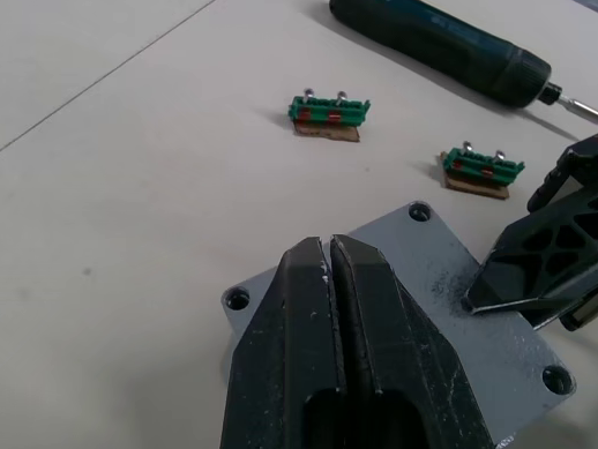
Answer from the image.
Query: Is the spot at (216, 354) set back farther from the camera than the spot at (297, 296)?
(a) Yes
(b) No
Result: a
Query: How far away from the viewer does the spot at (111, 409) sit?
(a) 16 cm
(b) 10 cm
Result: a
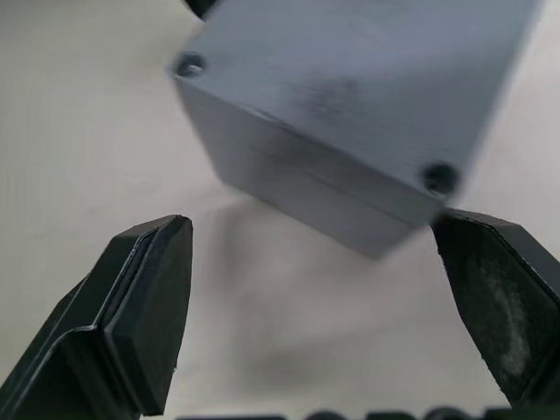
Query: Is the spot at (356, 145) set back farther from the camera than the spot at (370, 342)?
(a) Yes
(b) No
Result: b
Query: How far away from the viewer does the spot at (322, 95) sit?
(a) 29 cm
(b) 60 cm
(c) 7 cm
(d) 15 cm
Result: c
